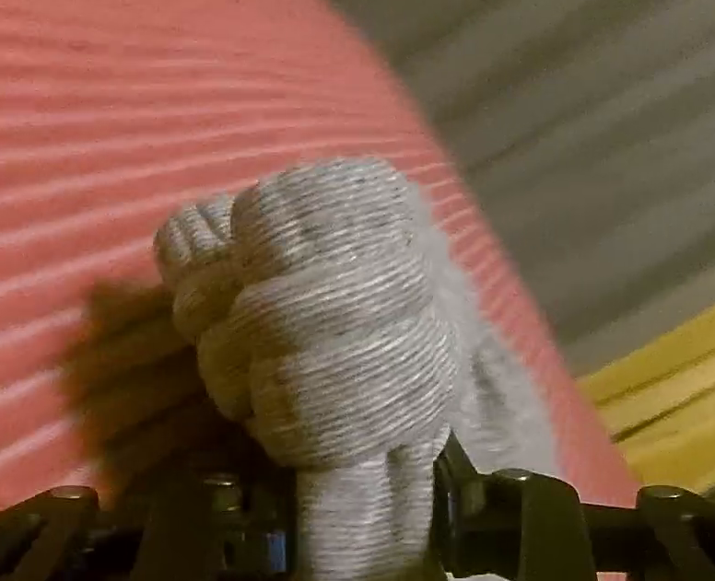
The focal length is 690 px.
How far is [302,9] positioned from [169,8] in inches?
6.65

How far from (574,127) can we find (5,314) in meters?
1.041

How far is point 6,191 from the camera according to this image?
150 millimetres

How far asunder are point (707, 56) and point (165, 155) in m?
1.010

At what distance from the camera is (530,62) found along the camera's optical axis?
1.053m

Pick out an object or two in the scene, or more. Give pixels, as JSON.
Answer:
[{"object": "small grey knitted pants", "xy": [333, 335]}]

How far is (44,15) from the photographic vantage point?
19.5 cm

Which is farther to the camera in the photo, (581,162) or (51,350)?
(581,162)

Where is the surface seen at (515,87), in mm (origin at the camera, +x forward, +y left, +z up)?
(1067, -256, 331)

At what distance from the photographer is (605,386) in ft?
3.707

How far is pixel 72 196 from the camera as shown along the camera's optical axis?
17.0cm

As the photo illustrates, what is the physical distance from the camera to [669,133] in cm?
99.8

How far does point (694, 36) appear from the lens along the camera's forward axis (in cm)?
94.8

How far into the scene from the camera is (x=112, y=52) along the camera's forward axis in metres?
0.220

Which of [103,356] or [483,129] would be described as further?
[483,129]

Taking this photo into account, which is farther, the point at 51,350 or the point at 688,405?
the point at 688,405

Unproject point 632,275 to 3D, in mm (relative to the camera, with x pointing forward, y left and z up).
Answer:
(1059, -446, 24)

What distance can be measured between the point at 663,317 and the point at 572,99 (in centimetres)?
38.7
